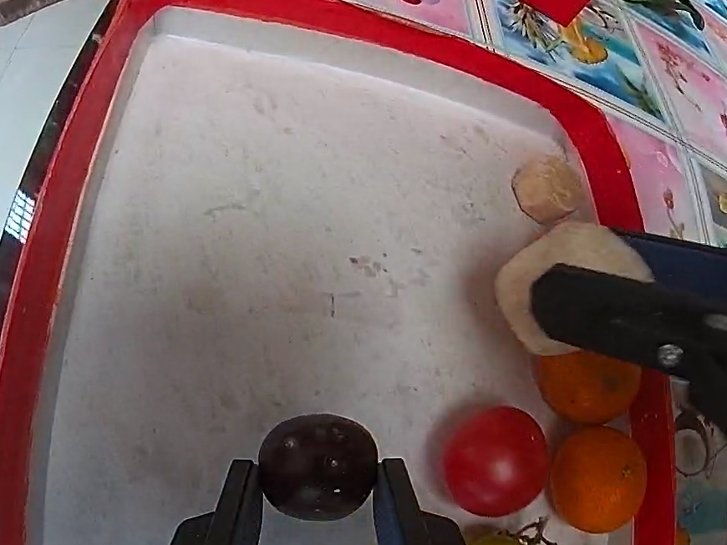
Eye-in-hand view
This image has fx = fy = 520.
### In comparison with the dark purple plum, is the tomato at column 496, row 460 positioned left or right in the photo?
right

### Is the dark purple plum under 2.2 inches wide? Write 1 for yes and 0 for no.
1

